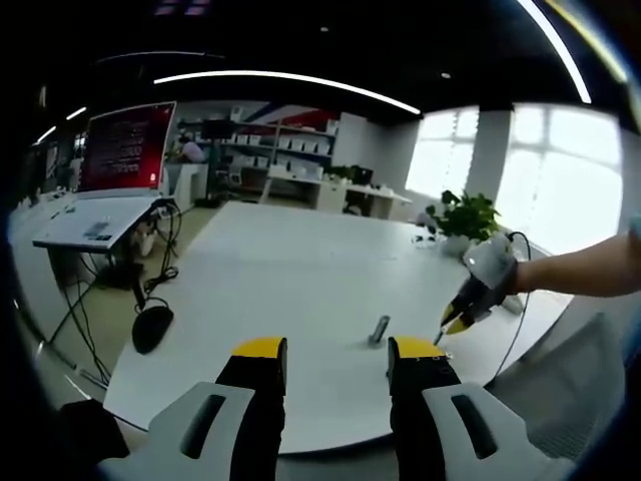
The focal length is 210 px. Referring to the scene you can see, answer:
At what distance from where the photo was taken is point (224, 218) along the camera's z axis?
0.86 metres

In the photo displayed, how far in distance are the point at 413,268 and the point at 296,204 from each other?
3.97m

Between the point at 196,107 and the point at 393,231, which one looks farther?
the point at 196,107

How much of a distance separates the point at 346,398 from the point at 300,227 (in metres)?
0.76

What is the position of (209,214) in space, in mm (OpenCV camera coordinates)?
(-2137, -509, 3207)

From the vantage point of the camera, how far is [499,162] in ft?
6.77

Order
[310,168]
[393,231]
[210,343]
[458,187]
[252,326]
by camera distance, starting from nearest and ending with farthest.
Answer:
[210,343] → [252,326] → [393,231] → [458,187] → [310,168]

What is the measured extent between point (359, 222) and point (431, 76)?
3.48m

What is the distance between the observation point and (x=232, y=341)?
0.31 meters

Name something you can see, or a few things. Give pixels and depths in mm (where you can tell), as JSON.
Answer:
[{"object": "stud", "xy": [380, 329], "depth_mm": 359}, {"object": "red screen", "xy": [127, 146]}, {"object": "potted plant", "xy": [463, 217], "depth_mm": 923}]

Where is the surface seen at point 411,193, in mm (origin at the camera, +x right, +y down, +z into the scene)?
(1620, -1052, 4145)

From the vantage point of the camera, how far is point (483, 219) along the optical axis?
2.875 feet

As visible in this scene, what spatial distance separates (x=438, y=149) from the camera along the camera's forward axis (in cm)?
338.9

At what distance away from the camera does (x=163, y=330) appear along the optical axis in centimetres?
26.5

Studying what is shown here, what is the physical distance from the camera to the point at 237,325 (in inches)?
13.72

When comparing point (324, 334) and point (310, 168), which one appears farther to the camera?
point (310, 168)

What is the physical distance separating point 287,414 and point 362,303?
0.33 m

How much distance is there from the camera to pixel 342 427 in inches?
8.15
